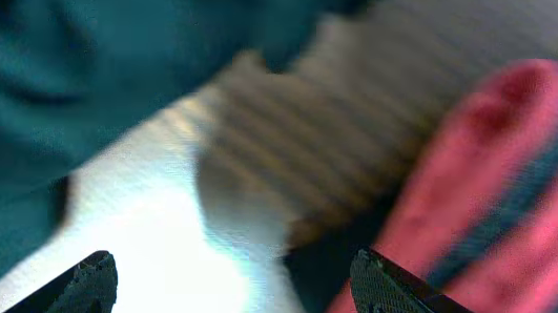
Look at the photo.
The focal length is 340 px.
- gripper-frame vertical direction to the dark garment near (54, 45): up
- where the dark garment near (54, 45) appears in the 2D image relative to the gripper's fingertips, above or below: above
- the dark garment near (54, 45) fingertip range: 10.3 cm
